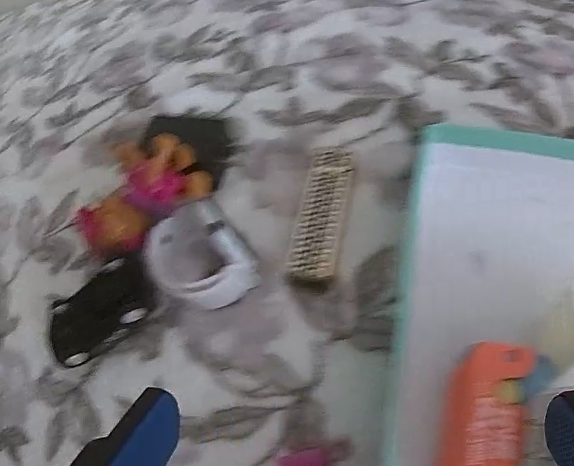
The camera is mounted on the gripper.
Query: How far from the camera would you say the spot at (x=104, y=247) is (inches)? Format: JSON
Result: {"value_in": 8.8}
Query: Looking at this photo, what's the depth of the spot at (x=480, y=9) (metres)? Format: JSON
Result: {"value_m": 0.325}
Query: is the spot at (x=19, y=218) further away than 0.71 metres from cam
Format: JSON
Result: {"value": false}
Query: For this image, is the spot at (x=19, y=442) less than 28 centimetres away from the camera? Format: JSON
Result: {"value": true}
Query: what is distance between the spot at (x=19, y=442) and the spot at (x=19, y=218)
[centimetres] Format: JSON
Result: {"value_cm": 16.0}
